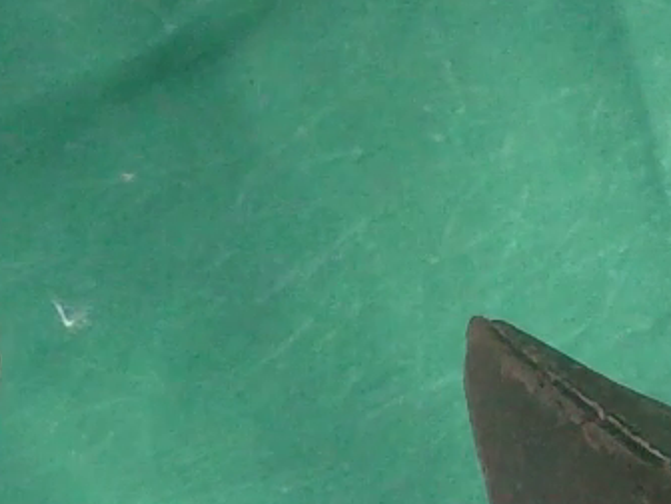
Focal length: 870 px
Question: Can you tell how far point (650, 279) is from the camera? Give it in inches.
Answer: 9.2

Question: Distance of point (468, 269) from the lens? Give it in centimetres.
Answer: 23.7

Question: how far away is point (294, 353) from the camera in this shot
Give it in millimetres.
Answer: 254

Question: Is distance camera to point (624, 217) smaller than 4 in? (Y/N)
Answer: N

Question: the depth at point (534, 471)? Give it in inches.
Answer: 4.7

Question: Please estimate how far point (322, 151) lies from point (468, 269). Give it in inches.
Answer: 2.0

